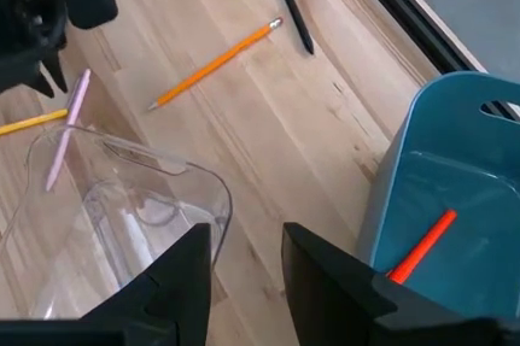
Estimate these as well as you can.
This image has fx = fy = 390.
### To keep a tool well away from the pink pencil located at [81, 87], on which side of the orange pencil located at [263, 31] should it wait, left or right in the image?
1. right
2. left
1.

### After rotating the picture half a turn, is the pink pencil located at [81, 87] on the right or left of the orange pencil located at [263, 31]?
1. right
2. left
1.

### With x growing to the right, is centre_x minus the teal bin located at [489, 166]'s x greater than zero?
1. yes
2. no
2.

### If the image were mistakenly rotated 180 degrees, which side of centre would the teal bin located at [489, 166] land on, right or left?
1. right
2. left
2.

